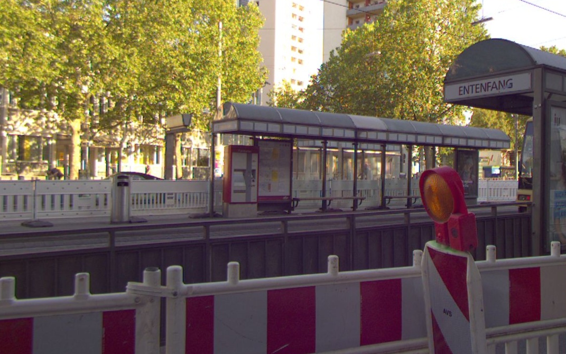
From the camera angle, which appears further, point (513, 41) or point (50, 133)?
point (50, 133)

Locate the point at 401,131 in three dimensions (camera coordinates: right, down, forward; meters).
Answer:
(3.89, -1.42, 16.72)

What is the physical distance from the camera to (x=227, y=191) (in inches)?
576

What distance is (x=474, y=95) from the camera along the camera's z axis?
7.61m

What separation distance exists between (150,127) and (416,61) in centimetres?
2540

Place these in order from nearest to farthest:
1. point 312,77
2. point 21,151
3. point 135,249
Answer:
1. point 135,249
2. point 21,151
3. point 312,77

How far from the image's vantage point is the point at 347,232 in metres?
4.77

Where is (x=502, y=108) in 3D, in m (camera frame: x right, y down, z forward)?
(3.71, -1.11, 8.46)

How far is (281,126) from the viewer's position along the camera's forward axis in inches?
564

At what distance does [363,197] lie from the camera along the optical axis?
1841 centimetres

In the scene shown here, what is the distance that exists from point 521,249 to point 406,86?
3918 centimetres

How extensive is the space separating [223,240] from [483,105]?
5623 mm

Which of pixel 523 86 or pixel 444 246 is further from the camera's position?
pixel 523 86

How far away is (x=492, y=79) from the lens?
682cm

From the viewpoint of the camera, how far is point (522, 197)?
609cm

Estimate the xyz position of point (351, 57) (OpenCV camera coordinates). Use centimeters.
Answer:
(706, -1178, 5291)

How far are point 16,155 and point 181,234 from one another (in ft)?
111

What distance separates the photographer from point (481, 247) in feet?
19.1

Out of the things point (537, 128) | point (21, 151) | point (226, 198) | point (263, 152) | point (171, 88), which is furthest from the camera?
point (21, 151)

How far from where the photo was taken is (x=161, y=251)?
9.34 metres

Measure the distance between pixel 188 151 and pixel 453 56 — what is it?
48.8m

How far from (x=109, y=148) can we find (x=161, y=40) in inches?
810

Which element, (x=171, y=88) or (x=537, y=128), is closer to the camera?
(x=537, y=128)
